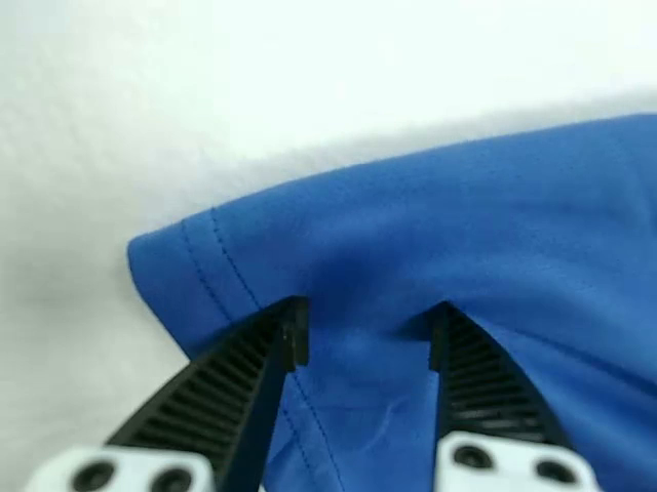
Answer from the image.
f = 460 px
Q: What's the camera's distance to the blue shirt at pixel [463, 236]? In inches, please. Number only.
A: 4.6
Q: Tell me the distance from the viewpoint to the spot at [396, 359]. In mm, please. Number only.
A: 133
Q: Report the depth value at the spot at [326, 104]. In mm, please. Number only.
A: 116
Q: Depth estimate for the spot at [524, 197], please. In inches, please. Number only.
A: 4.4
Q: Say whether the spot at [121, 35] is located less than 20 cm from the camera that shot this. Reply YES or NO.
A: YES
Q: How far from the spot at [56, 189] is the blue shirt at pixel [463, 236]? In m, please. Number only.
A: 0.108
